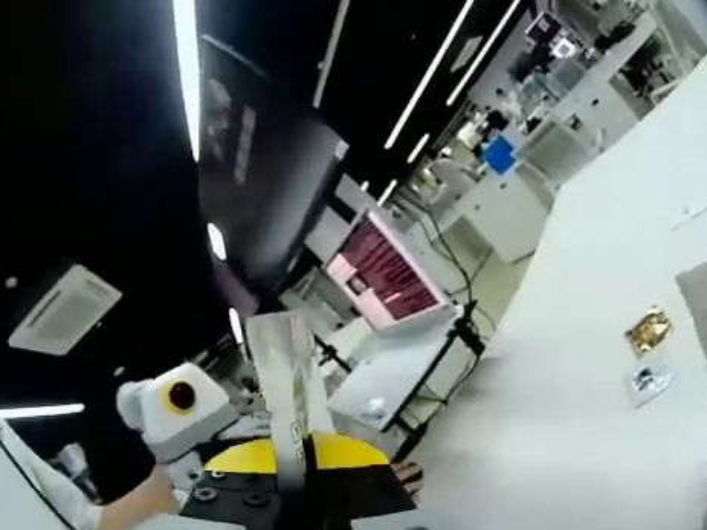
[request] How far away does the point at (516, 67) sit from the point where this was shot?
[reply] Estimated at 406.7 cm.
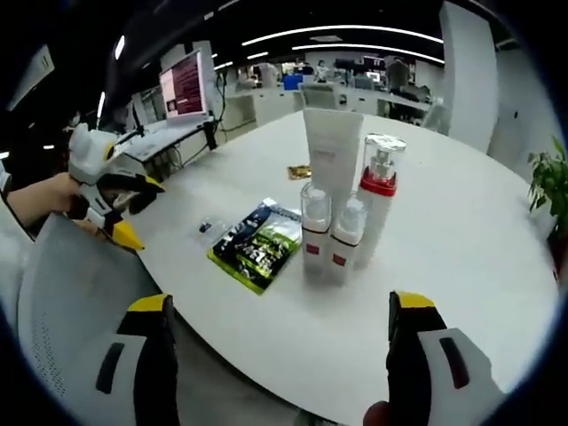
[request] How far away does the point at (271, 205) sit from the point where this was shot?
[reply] Estimated at 35.7 cm.
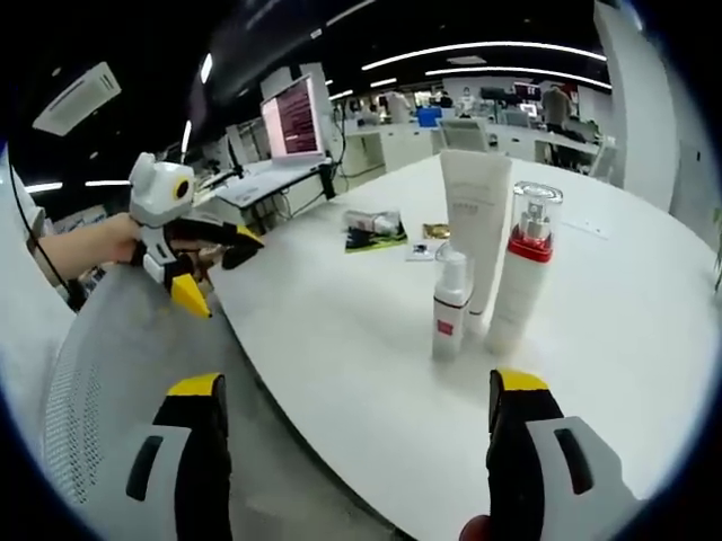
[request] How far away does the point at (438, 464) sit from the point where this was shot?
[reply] Estimated at 14.1 cm.
